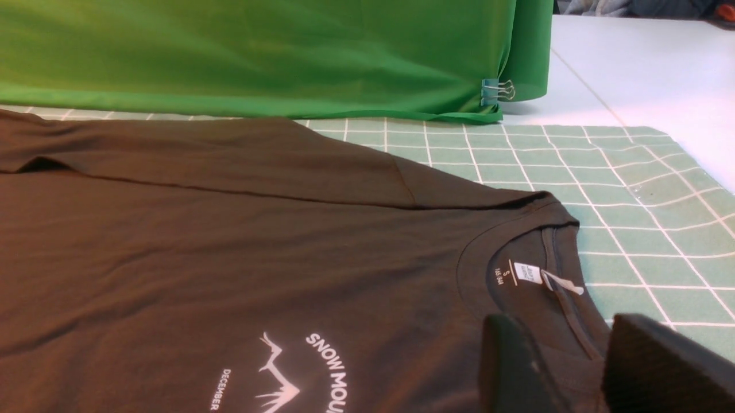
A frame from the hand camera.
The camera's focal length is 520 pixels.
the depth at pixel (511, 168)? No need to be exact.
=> Roughly 50 centimeters.
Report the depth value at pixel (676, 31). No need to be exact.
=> Roughly 88 centimeters.
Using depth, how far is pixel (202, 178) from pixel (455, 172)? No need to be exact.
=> Roughly 24 centimeters.
